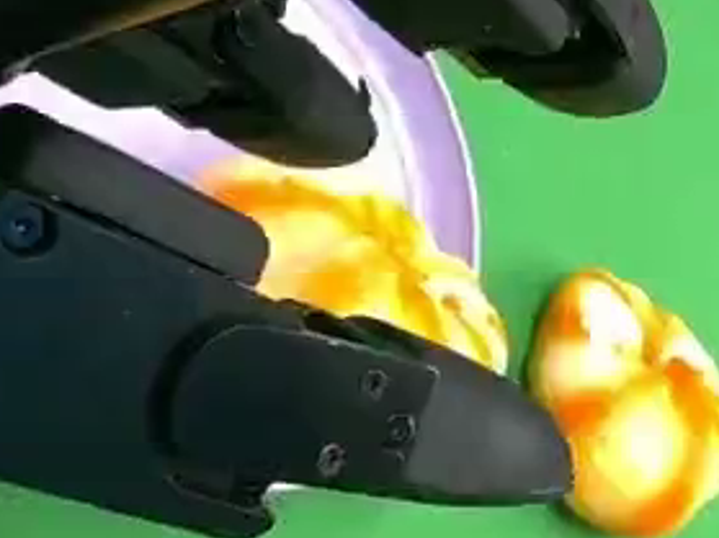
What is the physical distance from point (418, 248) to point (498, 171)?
108 mm

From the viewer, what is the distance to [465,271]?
334 millimetres

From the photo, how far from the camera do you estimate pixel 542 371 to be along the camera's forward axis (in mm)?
380

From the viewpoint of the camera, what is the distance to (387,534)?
33.2 cm

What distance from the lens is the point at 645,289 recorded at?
467mm

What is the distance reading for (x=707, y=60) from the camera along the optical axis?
1.881ft

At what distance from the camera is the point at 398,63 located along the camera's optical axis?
36.6cm

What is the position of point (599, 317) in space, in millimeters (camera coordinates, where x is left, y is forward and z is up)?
(-92, 387, -19)

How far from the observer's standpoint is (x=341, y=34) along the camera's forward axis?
0.36m

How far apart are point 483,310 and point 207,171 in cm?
9.5

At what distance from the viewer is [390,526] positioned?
0.33m

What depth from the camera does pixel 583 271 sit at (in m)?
0.41

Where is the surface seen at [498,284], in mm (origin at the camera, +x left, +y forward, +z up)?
(-55, 399, -6)

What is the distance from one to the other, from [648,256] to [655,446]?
0.13 meters

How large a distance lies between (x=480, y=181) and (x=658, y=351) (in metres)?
0.10

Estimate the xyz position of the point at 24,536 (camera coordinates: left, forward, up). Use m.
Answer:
(0.080, 0.259, -0.065)
